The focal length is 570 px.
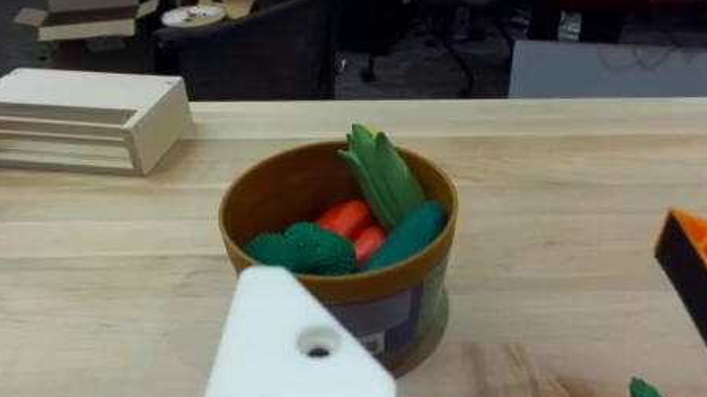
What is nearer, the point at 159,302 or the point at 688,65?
the point at 159,302

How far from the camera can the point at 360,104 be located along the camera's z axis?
2.156 feet

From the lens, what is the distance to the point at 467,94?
2682 mm

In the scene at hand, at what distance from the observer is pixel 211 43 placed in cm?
98.9

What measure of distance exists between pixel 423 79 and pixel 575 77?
1369 millimetres

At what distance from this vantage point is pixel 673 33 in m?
1.494

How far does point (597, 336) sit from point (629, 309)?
3.8cm

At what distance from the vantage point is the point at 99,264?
0.451m

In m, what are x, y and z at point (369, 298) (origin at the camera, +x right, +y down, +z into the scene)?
(0.009, 0.052, 0.293)

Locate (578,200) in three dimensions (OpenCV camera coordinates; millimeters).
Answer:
(198, 1, 490)

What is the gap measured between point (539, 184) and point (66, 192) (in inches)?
16.88

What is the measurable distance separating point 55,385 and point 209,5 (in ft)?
9.529

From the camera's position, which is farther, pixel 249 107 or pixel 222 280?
pixel 249 107

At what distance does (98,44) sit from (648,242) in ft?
9.572

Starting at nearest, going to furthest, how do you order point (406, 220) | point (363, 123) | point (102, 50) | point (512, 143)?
point (406, 220)
point (512, 143)
point (363, 123)
point (102, 50)

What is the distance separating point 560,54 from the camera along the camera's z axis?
5.005 feet

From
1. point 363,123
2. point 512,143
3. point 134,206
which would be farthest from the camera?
point 363,123

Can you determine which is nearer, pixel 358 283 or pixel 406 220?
pixel 358 283

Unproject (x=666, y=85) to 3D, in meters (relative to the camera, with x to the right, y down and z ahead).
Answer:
(0.841, -0.304, 1.488)

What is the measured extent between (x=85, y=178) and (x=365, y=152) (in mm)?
318

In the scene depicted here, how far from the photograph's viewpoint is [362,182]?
14.58 inches

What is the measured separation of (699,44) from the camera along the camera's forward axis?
1453mm

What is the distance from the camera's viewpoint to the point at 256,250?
333 mm
